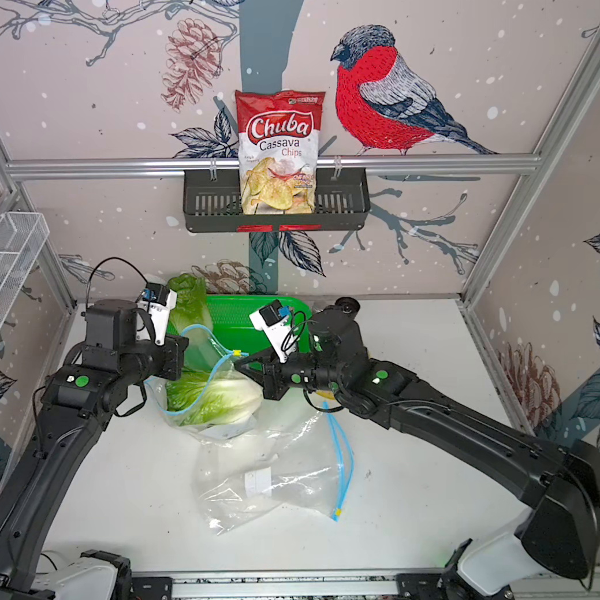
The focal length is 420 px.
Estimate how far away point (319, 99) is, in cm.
86.4
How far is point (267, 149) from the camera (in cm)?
87.4
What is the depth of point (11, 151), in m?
0.936
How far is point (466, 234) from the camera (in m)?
1.155
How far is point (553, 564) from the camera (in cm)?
45.7
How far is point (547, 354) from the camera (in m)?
1.001
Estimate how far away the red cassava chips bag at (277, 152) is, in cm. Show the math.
Real span ~ 16.5 cm
Opposite edges: (238, 152), (316, 152)
Span in pixels = 316 - 238 = 78 px
Distance from the camera = focal length * real span / span in pixels = 420 * 16.5 / 78 = 88.8 cm
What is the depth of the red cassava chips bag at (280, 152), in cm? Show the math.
Real span ~ 24.9 cm
Opposite edges: (280, 90), (280, 215)
Span in pixels = 215 - 90 = 125 px
Distance from the camera = focal length * real span / span in pixels = 420 * 24.9 / 125 = 83.7 cm
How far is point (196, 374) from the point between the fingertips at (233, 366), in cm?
7.9
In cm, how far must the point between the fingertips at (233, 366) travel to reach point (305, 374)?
14.4
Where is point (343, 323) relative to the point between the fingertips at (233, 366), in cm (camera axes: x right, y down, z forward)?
15.7, -7.1, -14.8
